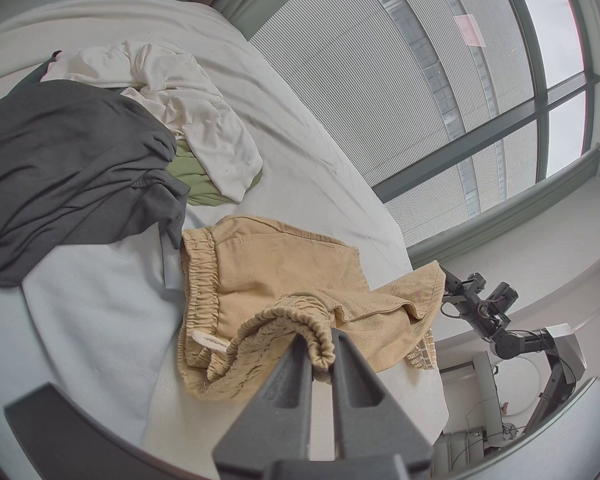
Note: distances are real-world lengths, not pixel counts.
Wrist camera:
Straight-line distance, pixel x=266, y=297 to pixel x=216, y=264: 0.069 m.
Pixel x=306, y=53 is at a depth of 0.789 m.
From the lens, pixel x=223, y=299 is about 0.178 m away.
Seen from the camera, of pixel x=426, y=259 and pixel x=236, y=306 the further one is pixel x=426, y=259.
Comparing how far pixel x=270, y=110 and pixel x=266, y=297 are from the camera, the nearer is pixel x=266, y=297.
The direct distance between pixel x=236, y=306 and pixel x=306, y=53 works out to 1.215 m.
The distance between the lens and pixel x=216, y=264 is 0.184 m.
